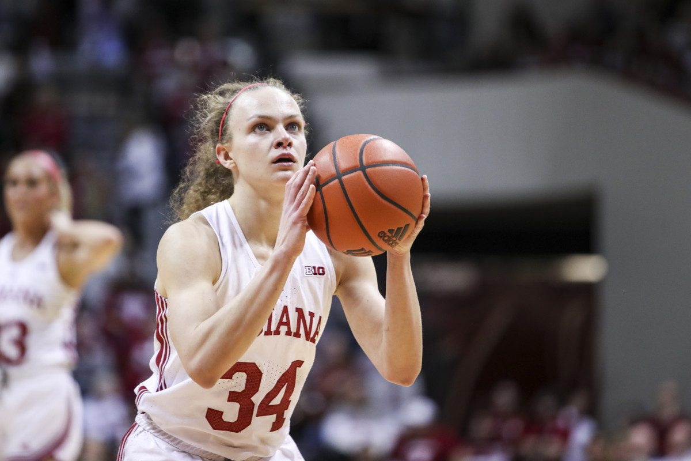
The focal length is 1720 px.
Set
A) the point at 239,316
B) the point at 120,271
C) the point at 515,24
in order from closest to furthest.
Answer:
the point at 239,316
the point at 120,271
the point at 515,24

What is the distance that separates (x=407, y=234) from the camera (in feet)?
18.8

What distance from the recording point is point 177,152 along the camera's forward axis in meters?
23.5

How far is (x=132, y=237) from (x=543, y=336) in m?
8.90

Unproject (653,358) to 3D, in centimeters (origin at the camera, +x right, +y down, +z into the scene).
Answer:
(410, 171, 2292)

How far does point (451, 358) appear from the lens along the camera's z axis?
26.5m

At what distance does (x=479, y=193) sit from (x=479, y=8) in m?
9.03

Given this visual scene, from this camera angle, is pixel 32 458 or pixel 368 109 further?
pixel 368 109

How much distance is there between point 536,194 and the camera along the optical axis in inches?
1013

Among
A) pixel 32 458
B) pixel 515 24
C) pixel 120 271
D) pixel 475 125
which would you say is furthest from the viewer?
pixel 515 24

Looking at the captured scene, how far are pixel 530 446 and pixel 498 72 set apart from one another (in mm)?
9313

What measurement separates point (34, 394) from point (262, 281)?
17.3 feet

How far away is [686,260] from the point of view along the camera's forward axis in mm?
22516

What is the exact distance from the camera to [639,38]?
90.3 ft

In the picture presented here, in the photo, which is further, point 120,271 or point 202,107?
point 120,271

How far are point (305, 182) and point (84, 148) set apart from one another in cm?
1983

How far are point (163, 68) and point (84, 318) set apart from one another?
8061mm

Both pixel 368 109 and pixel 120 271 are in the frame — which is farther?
pixel 368 109

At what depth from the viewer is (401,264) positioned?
5.94 meters

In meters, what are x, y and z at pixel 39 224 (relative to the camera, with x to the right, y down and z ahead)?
(-1.93, -0.04, 10.86)

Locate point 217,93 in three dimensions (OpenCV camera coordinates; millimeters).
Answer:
(-512, -548, 6867)

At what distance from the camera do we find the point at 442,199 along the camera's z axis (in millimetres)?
27109

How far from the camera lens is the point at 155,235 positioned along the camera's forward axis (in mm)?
22016
